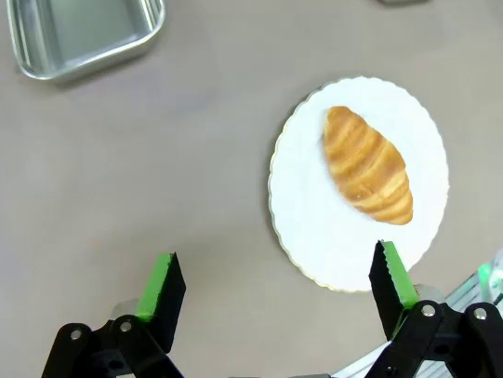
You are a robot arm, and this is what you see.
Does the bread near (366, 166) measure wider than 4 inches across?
No.
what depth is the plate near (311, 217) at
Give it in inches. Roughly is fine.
13
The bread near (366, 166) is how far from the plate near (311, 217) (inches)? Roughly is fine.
3
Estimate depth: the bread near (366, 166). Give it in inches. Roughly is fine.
12
